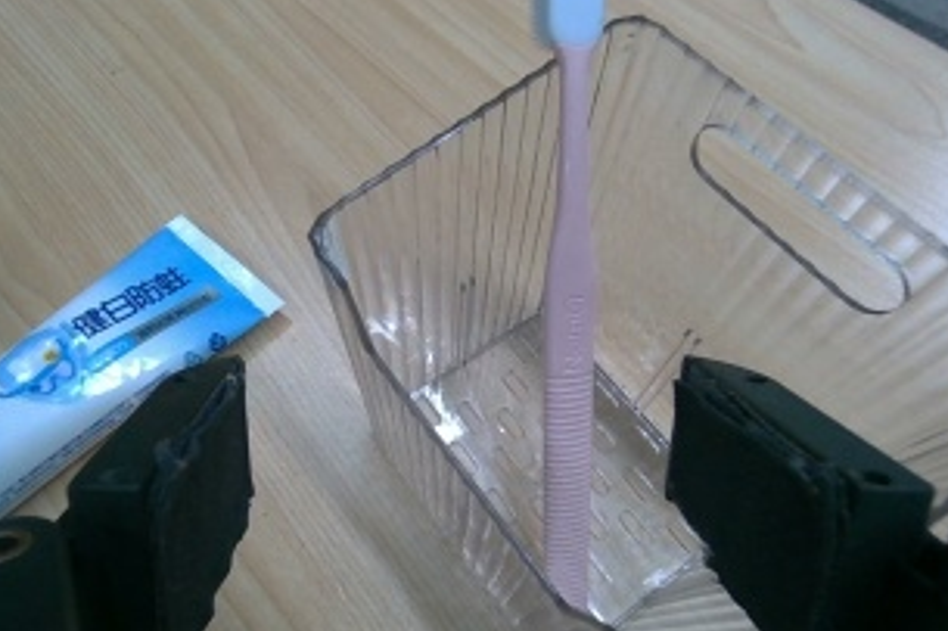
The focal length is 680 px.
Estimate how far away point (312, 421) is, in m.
0.232
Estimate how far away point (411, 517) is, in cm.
21.6
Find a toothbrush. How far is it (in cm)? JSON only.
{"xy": [570, 293], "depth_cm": 15.9}
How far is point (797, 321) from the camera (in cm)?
15.6
